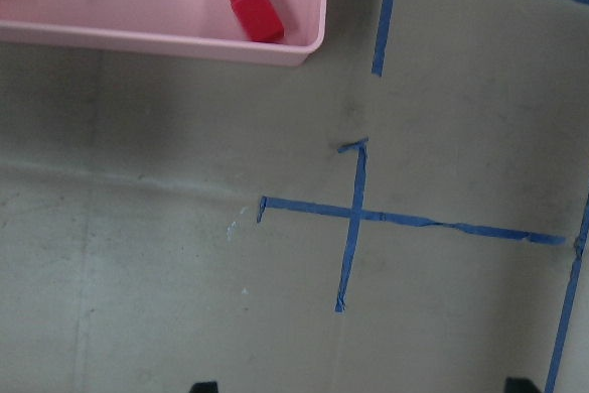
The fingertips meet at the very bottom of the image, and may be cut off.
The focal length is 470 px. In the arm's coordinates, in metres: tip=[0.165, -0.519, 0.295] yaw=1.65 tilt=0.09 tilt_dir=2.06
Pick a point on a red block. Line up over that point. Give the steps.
Red block: at (254, 9)
Spot straight below the gripper: (312, 257)
Offset right in the picture ≈ -0.046 m
Offset up in the picture ≈ 0.221 m
Picture right, in the arm's axes = (cos(yaw), sin(yaw)) = (cos(1.65), sin(1.65)) = (-0.079, 0.997)
Picture up, in the arm's axes = (-sin(yaw), cos(yaw)) = (-0.997, -0.079)
Move = offset right · picture right + offset up · picture up = -0.046 · (-0.079, 0.997) + 0.221 · (-0.997, -0.079) = (-0.217, -0.063) m
New position = tip + move = (0.165, -0.519) + (-0.217, -0.063) = (-0.052, -0.582) m
Distance to move = √((-0.217)² + (-0.063)²) = 0.226 m
Lined up to begin with (within 0.02 m)? 0.226 ≥ 0.02, so no
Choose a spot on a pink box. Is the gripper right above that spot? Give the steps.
Pink box: at (173, 17)
Spot straight below the gripper: (312, 257)
Offset right in the picture ≈ -0.121 m
Offset up in the picture ≈ 0.225 m
Picture right, in the arm's axes = (cos(yaw), sin(yaw)) = (cos(1.65), sin(1.65)) = (-0.079, 0.997)
Picture up, in the arm's axes = (-sin(yaw), cos(yaw)) = (-0.997, -0.079)
Move = offset right · picture right + offset up · picture up = -0.121 · (-0.079, 0.997) + 0.225 · (-0.997, -0.079) = (-0.215, -0.138) m
New position = tip + move = (0.165, -0.519) + (-0.215, -0.138) = (-0.050, -0.657) m
Distance to move = √((-0.215)² + (-0.138)²) = 0.255 m
Lined up (within 0.02 m)? 0.255 ≥ 0.02, so no
